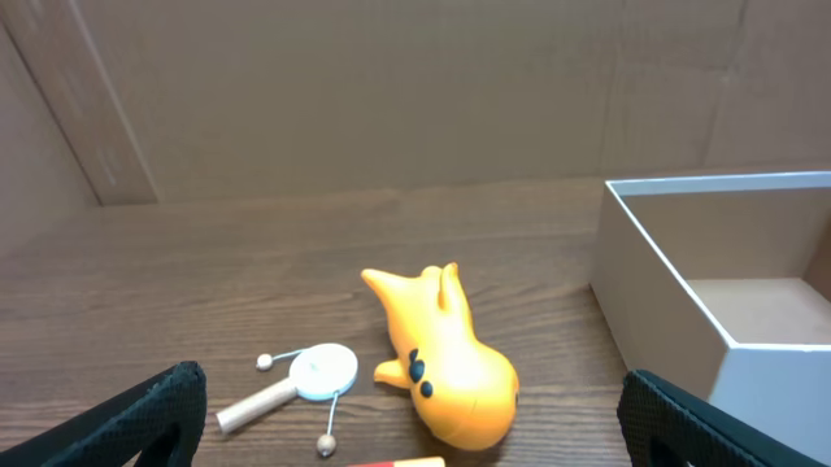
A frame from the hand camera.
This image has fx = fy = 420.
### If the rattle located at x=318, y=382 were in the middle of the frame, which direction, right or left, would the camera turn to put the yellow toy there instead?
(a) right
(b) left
a

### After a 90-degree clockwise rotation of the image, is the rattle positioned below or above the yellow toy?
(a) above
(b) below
a

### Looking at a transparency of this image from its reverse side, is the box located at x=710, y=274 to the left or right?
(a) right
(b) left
b

